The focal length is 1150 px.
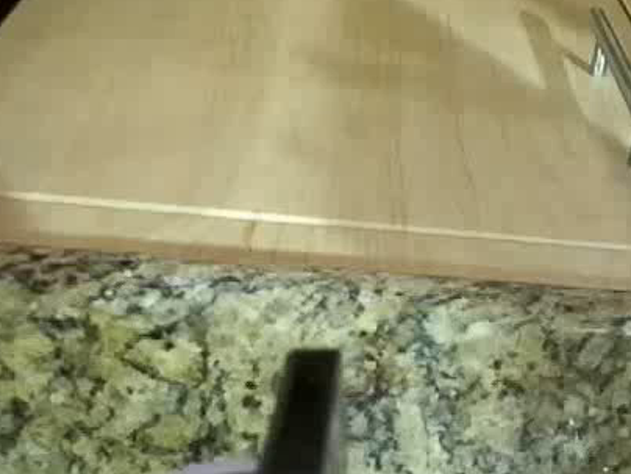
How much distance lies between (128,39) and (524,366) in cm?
36.0

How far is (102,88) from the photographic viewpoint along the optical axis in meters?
0.61

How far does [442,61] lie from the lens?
690 mm

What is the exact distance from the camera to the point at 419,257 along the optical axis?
473 mm

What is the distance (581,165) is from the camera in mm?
572

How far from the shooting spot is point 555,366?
41.0 cm

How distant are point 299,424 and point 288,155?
16.73 inches

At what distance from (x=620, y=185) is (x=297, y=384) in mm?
440

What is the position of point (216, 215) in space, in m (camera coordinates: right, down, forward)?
(-0.041, -0.009, 0.493)

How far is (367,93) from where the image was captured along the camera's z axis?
2.085ft

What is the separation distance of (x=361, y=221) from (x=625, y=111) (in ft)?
0.73

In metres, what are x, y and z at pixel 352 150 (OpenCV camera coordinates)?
(0.019, -0.042, 0.567)

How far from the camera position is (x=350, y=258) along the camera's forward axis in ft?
1.52

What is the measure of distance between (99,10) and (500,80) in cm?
24.8

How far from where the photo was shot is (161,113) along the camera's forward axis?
591mm

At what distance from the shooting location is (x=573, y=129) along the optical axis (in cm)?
61.3

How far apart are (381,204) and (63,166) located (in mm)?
142

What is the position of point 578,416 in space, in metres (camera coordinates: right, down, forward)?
(0.099, 0.068, 0.422)
